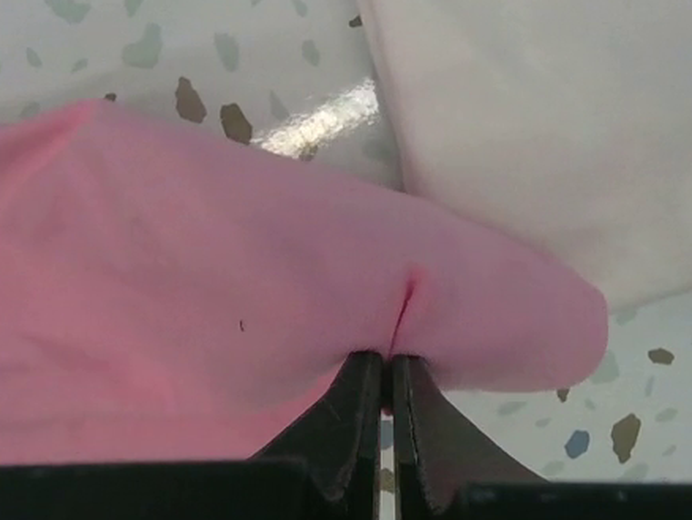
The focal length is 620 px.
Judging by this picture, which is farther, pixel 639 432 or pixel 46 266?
pixel 639 432

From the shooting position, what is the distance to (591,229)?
0.25 m

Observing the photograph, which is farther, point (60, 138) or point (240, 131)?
point (240, 131)

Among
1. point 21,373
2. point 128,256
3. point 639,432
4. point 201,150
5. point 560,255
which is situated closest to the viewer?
point 201,150

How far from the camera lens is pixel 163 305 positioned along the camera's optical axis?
0.24m

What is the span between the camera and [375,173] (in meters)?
0.29

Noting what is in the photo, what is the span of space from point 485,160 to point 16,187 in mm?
176

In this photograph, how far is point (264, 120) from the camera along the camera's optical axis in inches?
11.37

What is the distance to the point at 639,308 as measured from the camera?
0.30 metres

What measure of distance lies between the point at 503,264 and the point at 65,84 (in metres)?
0.22

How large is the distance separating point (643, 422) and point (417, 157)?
0.610 feet

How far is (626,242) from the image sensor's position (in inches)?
9.89

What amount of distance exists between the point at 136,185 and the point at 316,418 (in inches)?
5.80

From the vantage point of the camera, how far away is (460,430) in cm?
8.9

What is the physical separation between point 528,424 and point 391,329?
0.608 feet

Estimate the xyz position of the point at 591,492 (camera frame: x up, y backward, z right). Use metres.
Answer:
(-0.012, -0.032, 0.013)

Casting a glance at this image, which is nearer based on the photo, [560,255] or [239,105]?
[560,255]

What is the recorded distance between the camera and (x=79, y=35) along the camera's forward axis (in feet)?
0.94

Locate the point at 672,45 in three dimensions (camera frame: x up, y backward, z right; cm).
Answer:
(8.6, -24.1, 13.1)

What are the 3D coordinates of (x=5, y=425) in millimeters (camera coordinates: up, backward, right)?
(-77, -294, -157)

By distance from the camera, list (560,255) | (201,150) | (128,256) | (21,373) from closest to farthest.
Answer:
(201,150) < (128,256) < (560,255) < (21,373)

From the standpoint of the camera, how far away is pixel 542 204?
0.25 m
